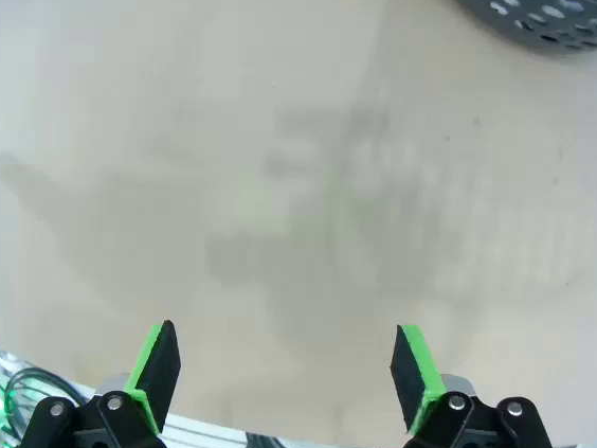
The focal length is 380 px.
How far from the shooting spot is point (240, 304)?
11.25 inches

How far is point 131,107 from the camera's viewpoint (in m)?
0.27

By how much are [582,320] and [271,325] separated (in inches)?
10.72

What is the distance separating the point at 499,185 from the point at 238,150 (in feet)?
0.62

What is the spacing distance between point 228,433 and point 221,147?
1.351 ft

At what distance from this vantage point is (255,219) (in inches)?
10.74

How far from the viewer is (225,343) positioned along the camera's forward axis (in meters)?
0.29

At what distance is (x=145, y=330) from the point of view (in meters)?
0.30

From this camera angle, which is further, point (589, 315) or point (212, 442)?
point (212, 442)

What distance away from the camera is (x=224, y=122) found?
262mm

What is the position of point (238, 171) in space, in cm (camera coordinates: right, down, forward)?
(-4.2, -3.7, 26.7)

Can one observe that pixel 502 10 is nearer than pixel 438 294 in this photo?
Yes

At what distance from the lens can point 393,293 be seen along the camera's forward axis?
27.5cm

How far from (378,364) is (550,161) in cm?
20.8

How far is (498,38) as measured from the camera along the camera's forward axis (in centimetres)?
23.3

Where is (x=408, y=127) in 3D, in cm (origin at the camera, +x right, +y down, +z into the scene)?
(7.6, -6.6, 25.2)

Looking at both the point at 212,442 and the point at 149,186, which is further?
the point at 212,442

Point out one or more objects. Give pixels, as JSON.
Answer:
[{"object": "black mesh basket", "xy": [544, 3]}]
